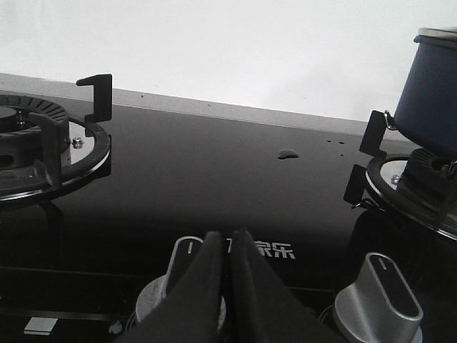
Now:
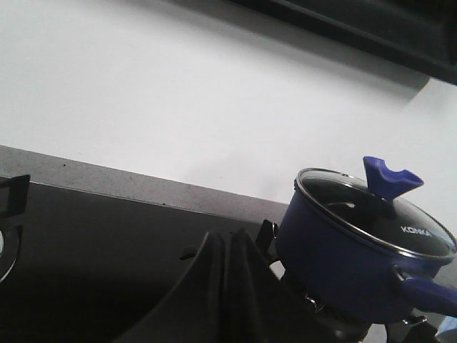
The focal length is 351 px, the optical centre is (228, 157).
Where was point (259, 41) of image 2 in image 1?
out of view
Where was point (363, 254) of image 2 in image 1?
out of view
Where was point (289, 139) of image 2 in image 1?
[380, 42]
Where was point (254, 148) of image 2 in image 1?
[340, 59]
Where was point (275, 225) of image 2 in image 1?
[387, 114]
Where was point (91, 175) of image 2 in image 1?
[170, 103]
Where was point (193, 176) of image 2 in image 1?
[273, 100]
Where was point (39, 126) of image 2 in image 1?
[114, 58]
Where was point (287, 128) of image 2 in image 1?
[377, 29]
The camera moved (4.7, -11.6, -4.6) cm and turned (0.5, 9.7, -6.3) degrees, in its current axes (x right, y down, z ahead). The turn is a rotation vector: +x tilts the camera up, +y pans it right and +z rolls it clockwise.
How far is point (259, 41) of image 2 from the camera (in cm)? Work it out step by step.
Same point in image 1: out of view, so can't triangulate
Depth by eye ≈ 54.5 cm
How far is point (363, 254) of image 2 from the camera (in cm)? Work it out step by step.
Same point in image 1: out of view, so can't triangulate
Depth by eye ≈ 30.4 cm
